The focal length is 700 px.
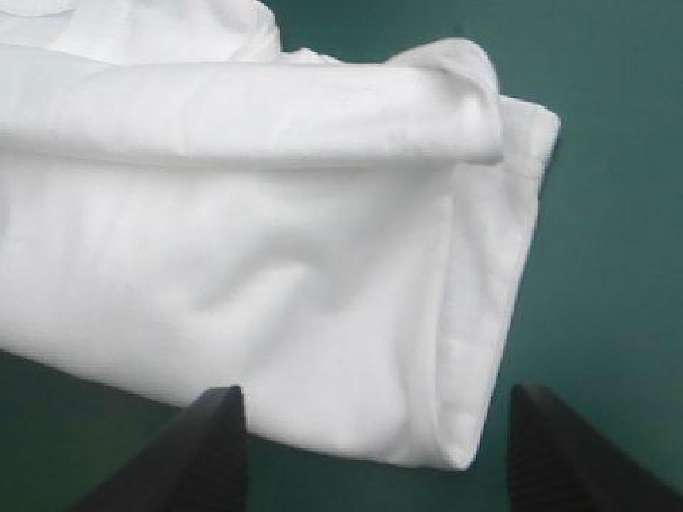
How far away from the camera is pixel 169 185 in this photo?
272 mm

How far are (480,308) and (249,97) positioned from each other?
0.381 feet

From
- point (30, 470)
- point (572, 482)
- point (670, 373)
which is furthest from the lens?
point (30, 470)

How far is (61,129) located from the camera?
0.934 feet

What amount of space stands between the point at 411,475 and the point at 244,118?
0.14 m

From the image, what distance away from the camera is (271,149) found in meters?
0.26

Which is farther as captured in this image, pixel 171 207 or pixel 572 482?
pixel 171 207

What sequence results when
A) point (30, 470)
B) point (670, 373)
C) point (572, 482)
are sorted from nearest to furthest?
point (572, 482)
point (670, 373)
point (30, 470)

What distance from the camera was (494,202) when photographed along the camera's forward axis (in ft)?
0.81

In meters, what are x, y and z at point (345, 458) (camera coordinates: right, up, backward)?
(0.002, -0.071, -0.247)

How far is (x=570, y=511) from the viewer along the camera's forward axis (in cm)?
8.9

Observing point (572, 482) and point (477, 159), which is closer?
point (572, 482)

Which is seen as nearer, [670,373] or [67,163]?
[670,373]

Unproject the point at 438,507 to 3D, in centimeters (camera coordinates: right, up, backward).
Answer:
(3.2, -8.4, -23.4)

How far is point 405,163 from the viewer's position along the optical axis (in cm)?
24.7

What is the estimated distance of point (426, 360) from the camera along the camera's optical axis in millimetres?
237

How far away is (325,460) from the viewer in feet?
0.82

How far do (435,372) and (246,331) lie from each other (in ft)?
0.23

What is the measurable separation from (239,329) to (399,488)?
78 millimetres

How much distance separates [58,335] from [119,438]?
0.152 ft

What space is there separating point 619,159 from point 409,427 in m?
0.12

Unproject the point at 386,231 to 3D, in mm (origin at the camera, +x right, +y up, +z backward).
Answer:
(16, 9, -249)

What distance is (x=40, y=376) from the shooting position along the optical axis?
0.959 ft
